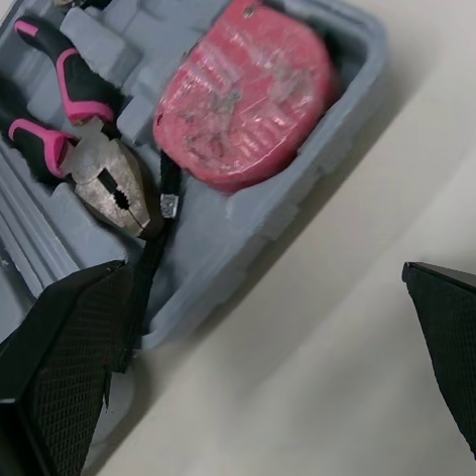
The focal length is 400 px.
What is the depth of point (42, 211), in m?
0.161
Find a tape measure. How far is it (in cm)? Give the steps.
Location: (244, 87)
Opposite edges: (192, 175), (299, 21)
Apparent span = √((299 − 192)² + (175 − 21)²) = 188 px
True span ≈ 5.5 cm
Distance from the camera = focal length × true span ÷ apparent span = 400 × 5.5 ÷ 188 = 11.7 cm
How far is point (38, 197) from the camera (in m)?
0.166
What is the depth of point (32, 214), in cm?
16.4
